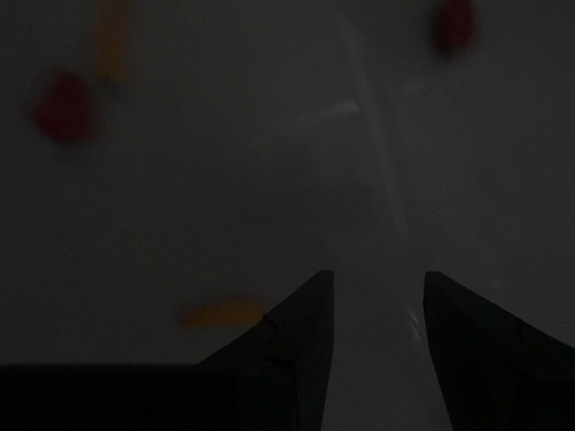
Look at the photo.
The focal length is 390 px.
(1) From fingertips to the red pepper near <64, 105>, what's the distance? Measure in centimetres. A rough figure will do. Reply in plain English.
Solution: roughly 20 centimeters
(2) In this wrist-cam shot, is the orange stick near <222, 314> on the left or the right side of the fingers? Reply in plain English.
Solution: My answer: left.
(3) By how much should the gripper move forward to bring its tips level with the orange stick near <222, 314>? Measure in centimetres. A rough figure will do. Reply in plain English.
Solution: 10 centimeters ahead.
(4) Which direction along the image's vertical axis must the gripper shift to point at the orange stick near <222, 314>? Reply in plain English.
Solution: Down, as the camera sees it.
